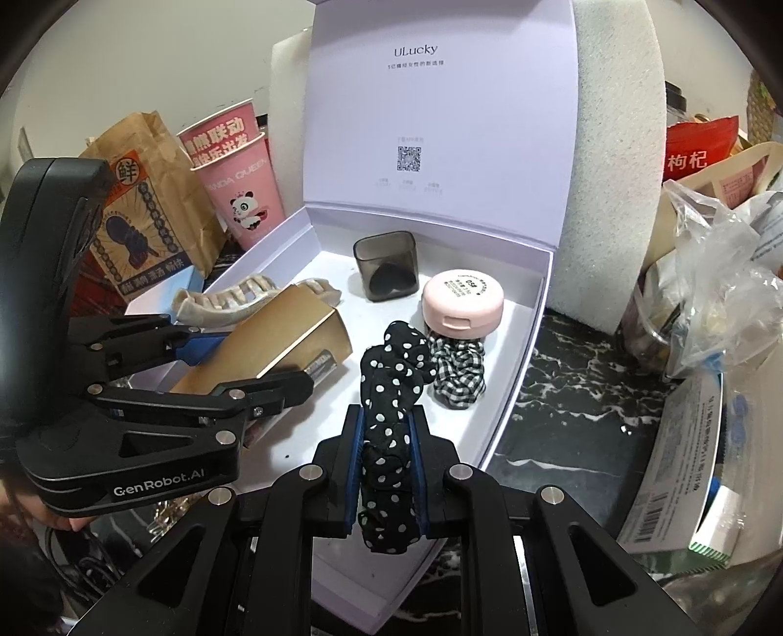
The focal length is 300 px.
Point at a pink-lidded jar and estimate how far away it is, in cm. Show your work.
Pixel: (460, 301)
Edges: (422, 301), (502, 307)
Apparent size = √((502 - 422)² + (307 - 301)²) = 80 px
True size ≈ 4.7 cm
Depth = focal length × true size / apparent size = 300 × 4.7 / 80 = 17.6 cm
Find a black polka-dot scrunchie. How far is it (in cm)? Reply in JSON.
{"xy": [398, 367], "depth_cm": 11.8}
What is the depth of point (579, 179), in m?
0.138
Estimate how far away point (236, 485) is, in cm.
16.0
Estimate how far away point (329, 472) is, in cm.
8.0
